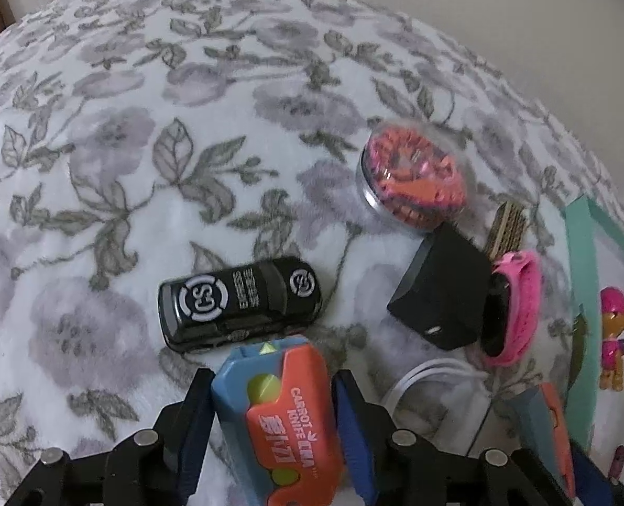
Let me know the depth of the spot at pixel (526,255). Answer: about 157 millimetres
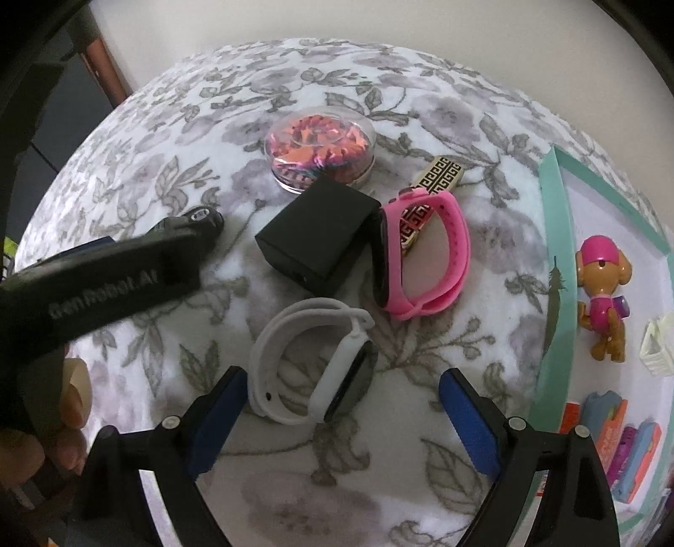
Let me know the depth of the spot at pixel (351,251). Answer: about 118 millimetres
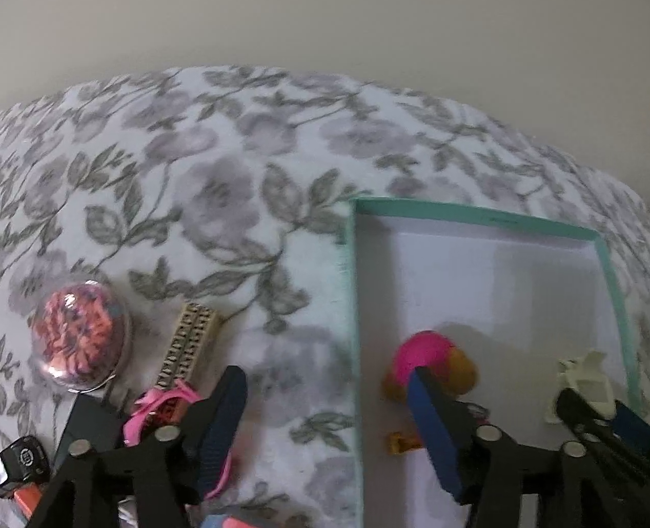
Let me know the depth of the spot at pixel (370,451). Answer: about 140 millimetres
